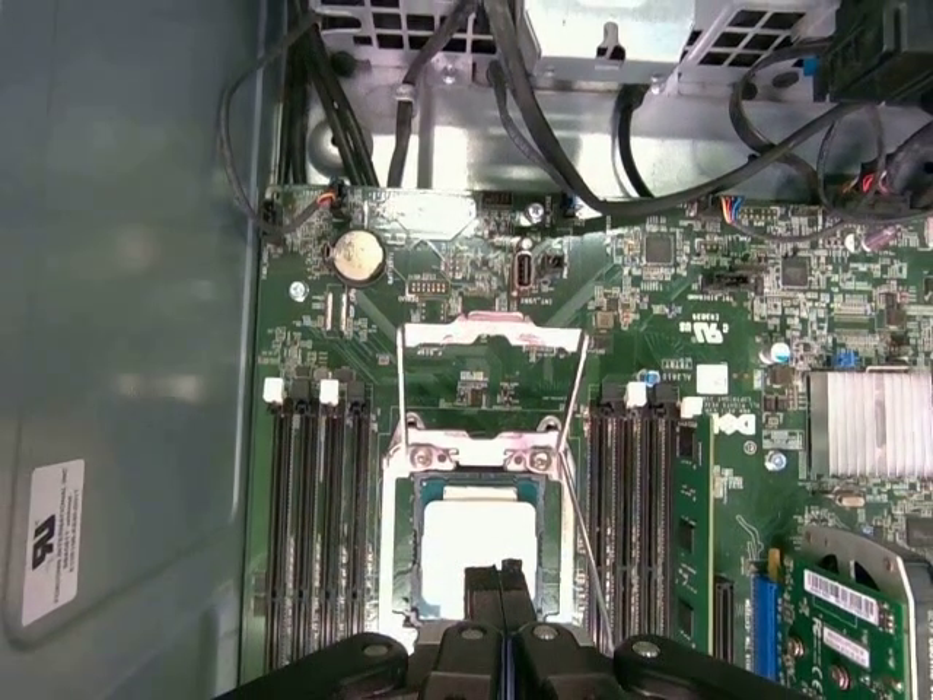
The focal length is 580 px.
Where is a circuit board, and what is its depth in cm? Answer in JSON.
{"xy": [697, 312], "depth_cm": 23.7}
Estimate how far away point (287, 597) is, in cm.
22.2
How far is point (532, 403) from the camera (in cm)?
23.2
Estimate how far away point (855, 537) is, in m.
0.18
